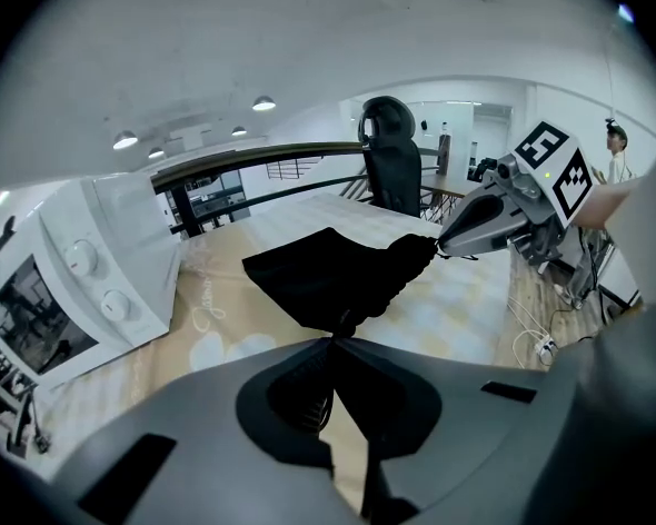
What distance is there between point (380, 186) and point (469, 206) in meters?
0.673

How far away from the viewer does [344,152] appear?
35.46 inches

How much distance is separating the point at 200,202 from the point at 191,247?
6384 mm

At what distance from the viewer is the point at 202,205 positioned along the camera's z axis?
4999mm

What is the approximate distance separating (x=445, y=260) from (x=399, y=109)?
481mm

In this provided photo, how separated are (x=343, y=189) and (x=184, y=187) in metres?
2.733

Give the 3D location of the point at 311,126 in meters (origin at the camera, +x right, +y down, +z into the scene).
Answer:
(-0.426, -3.575, 3.644)

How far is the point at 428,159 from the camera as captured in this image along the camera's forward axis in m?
1.820

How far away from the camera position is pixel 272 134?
470.9cm

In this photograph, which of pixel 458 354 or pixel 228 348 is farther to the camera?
pixel 228 348

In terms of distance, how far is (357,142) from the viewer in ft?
3.036

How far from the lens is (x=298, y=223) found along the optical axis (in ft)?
1.713

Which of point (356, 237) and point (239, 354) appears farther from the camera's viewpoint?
point (356, 237)

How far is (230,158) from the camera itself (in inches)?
22.39

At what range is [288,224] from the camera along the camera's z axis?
523 millimetres

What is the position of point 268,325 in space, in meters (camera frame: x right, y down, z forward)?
(-0.084, 0.090, 0.223)

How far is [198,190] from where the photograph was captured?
4.711m

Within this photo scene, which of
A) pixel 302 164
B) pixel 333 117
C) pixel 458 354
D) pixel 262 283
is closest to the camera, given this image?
pixel 458 354

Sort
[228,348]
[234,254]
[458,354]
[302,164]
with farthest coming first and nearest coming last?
[302,164] → [234,254] → [228,348] → [458,354]

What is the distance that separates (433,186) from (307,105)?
171.45 inches

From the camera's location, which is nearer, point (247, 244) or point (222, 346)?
point (222, 346)

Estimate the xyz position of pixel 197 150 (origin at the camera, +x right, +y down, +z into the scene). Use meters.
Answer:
(-4.233, -3.585, 3.962)
